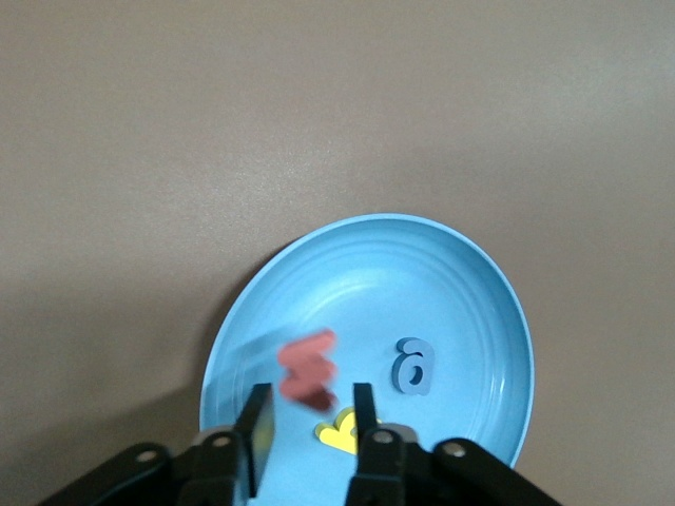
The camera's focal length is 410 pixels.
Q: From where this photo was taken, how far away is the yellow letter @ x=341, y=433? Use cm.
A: 22.4 cm
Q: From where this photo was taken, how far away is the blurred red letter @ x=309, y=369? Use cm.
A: 22.1 cm
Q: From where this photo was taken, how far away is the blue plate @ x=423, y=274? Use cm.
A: 24.5 cm
